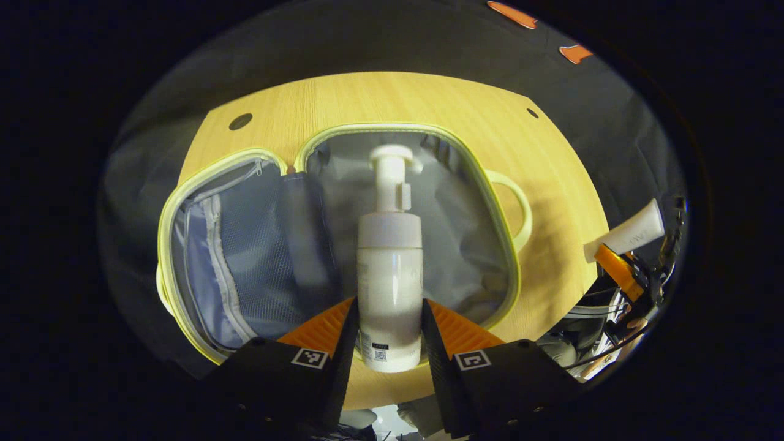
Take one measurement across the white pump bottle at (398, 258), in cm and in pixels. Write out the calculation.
Physical size ≈ 4.3 cm
Opposite edges: (357, 258), (422, 258)
Size in pixels = 422 − 357 = 65 px
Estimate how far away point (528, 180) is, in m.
0.348
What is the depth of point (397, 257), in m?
0.119
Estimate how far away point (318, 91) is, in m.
0.312
